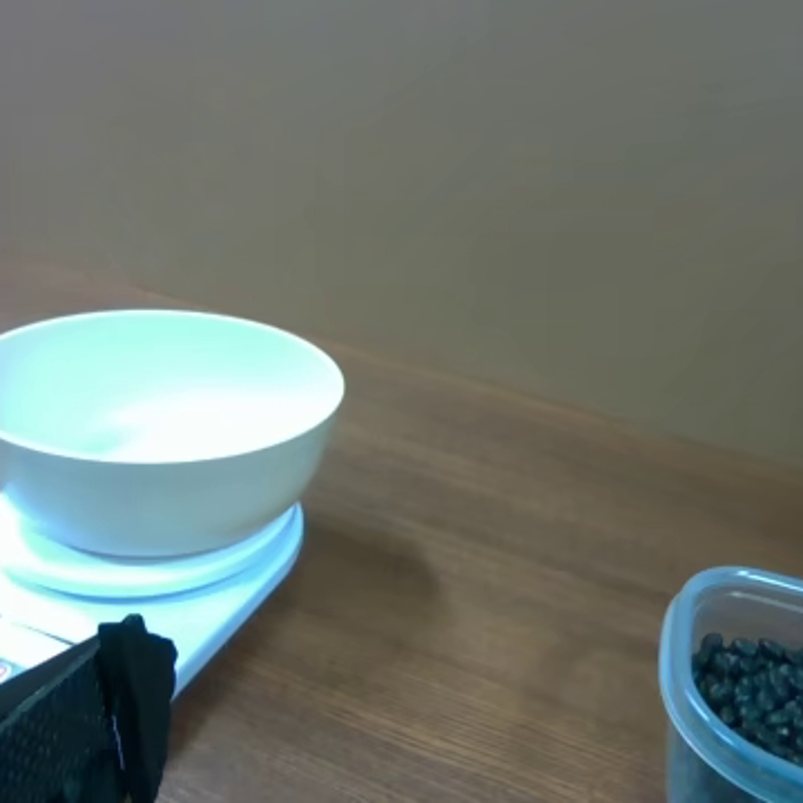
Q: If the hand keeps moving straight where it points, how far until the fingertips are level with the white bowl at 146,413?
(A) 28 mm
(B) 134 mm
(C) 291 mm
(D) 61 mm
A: (C)
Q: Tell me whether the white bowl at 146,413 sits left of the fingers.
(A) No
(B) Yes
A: (B)
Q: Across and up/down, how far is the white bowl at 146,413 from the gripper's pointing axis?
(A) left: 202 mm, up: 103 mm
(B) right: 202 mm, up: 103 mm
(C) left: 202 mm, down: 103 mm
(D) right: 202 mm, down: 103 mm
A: (C)
